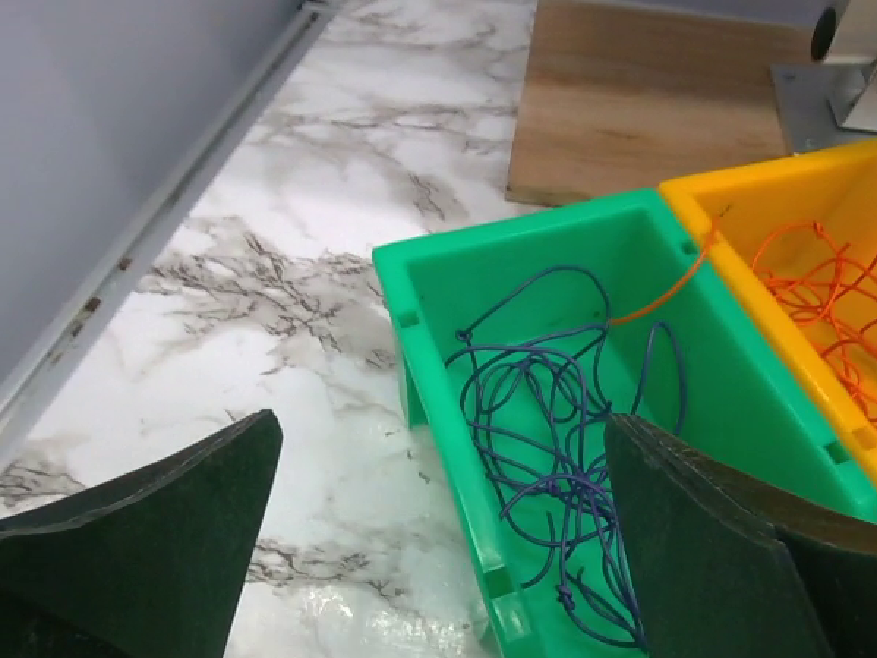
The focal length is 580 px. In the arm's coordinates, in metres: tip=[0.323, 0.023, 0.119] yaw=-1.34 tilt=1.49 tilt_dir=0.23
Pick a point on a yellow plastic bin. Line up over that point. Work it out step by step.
Yellow plastic bin: at (873, 204)
Spot straight below the gripper: (444, 468)
Error right in the picture ≈ 0.196 m
Error up in the picture ≈ 0.140 m
Picture right, in the arm's axes = (cos(yaw), sin(yaw)) = (cos(-1.34), sin(-1.34)) = (0.229, -0.973)
Picture up, in the arm's axes = (-sin(yaw), cos(yaw)) = (0.973, 0.229)
Move = error right × picture right + error up × picture up = 0.196 × (0.229, -0.973) + 0.140 × (0.973, 0.229) = (0.181, -0.159) m
Target = tip + move = (0.323, 0.023) + (0.181, -0.159) = (0.504, -0.136) m
Length of the move = √(0.181² + (-0.159)²) = 0.241 m
Lined up already (within 0.02 m)? 0.241 ≥ 0.02, so no
